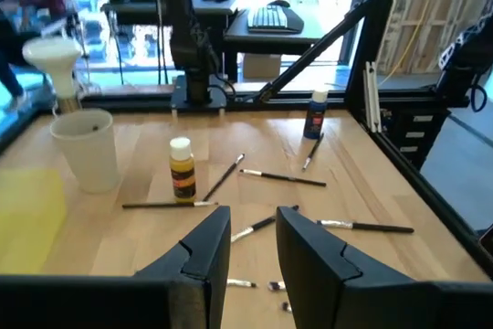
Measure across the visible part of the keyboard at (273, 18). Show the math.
Real span ≈ 20.4 cm
Opposite edges: (248, 18), (300, 18)
Apparent span = 300 - 248 = 52 px
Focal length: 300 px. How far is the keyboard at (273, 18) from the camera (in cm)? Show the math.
Distance = focal length × real span / apparent span = 300 × 20.4 / 52 = 117.7 cm
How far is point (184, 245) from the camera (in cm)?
7.3
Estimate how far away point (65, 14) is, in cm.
196.1
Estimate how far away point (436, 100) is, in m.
0.704
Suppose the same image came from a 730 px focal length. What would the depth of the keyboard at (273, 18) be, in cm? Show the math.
Distance = focal length × real span / apparent span = 730 × 20.4 / 52 = 286.4 cm
